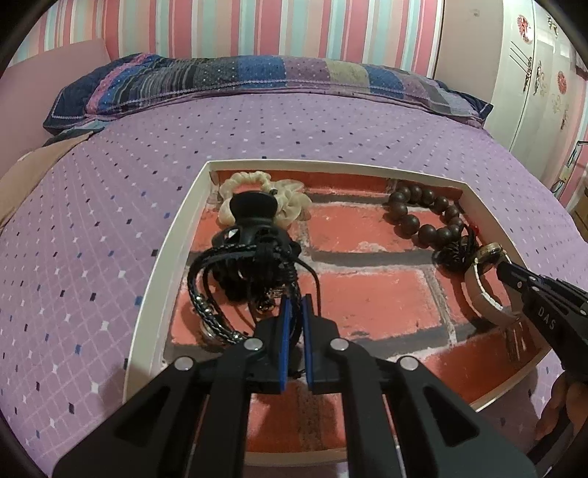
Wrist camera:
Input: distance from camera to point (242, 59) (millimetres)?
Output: 641 millimetres.
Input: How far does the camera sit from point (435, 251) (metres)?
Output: 0.192 metres.
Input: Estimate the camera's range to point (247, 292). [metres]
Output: 0.141 metres.
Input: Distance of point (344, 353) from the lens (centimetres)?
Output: 7.0 centimetres.
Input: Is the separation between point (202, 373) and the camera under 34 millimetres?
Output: No.
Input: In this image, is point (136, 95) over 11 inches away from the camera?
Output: Yes.
